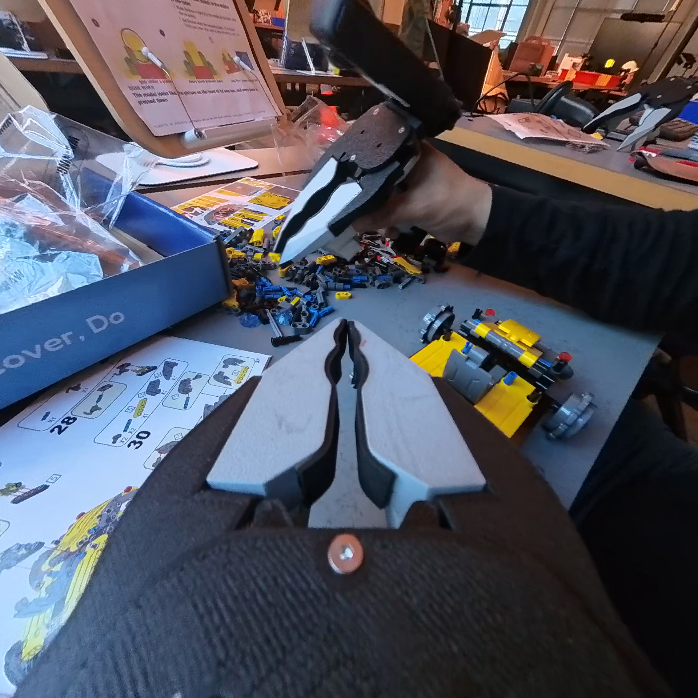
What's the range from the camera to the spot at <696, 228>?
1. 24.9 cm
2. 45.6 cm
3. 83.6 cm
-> 1
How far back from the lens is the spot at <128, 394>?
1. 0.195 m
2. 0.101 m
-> 1
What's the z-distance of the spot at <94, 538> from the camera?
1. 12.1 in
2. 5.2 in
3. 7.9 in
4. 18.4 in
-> 2
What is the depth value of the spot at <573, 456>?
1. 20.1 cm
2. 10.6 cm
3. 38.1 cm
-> 1
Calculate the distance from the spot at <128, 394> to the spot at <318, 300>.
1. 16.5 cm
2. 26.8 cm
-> 1
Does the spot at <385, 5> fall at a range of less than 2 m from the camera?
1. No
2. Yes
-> 1
